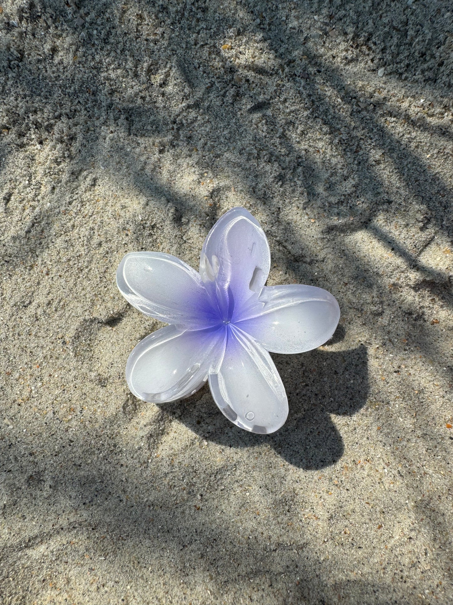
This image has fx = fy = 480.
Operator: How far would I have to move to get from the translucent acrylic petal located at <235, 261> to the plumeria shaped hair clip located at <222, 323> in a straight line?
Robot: Measured in 3D, the distance from the translucent acrylic petal located at <235, 261> to the plumeria shaped hair clip located at <222, 323> is 0.9 inches.
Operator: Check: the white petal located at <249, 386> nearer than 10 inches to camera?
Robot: Yes
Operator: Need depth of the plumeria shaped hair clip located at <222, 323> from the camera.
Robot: Seen from the camera, the plumeria shaped hair clip located at <222, 323> lies at a depth of 6.7 inches.
